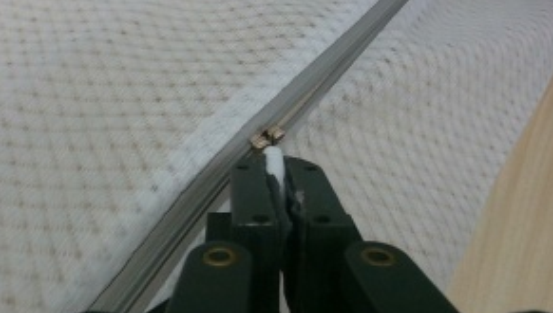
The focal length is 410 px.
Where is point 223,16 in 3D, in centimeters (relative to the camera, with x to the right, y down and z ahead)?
(-2.3, -6.1, 17.7)

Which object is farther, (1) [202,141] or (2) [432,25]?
(2) [432,25]

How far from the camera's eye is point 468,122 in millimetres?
193

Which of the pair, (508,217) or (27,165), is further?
(508,217)

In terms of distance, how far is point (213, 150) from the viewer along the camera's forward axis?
0.123m

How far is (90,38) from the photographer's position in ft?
0.515

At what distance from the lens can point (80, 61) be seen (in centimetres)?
15.1

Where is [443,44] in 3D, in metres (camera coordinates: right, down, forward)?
(0.078, -0.053, 0.202)

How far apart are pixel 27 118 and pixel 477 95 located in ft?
0.628

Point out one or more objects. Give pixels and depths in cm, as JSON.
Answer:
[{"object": "metal slider", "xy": [268, 135], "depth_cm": 13.8}]

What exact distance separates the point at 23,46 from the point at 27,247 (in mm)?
79

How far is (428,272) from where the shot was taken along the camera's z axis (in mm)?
157

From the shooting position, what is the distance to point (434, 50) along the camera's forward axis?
19.8 centimetres

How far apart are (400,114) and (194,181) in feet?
0.337

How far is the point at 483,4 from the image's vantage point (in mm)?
229

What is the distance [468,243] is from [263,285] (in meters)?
0.120

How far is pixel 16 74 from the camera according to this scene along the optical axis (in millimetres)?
143

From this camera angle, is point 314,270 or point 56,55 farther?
point 56,55
